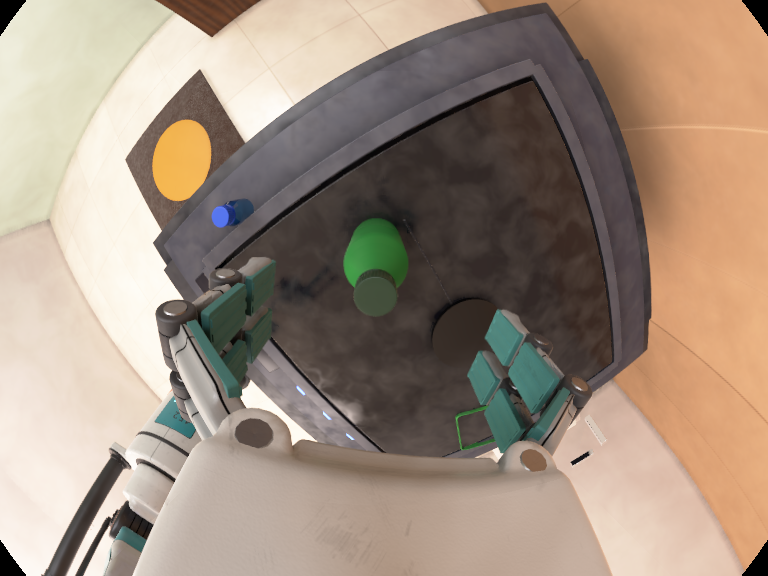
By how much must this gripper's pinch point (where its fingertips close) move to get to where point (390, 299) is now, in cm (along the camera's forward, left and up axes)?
(5.2, -0.6, 1.2)

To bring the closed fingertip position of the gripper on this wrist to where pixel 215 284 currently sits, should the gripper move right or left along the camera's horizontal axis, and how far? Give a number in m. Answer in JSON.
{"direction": "left", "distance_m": 0.066}

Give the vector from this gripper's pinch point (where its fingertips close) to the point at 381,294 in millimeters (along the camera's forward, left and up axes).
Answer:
(50, 0, 15)

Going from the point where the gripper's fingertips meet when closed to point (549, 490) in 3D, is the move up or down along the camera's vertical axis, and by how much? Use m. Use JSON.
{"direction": "down", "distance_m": 0.023}

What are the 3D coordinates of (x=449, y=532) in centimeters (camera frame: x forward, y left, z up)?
(3.2, -1.1, -4.0)

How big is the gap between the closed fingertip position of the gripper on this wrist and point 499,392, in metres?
0.071

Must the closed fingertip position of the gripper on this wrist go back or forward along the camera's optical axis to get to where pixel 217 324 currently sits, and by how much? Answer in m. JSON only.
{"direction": "back", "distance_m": 0.065}

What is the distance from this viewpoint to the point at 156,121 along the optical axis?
37.64 inches

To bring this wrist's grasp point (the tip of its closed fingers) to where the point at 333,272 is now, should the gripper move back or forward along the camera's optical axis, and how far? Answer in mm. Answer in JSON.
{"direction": "forward", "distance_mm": 229}

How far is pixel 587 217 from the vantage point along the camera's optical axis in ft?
1.129

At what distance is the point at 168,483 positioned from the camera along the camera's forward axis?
0.389 m

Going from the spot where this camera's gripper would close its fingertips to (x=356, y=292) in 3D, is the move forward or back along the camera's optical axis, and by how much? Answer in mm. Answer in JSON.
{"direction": "forward", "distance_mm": 49}

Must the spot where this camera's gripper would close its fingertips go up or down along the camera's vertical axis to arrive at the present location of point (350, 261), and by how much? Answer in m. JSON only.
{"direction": "up", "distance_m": 0.044}

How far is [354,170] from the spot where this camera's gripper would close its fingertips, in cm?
24.7

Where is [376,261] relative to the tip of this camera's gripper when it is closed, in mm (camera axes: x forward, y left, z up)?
(79, 5, 42)

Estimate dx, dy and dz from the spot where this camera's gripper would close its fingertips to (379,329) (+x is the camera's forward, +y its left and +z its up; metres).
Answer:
(0.263, 0.005, -0.042)

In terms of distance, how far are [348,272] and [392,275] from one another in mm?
47

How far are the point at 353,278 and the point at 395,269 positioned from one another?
0.124ft

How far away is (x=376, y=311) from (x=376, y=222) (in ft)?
0.483

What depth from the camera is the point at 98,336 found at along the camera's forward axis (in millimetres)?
1376
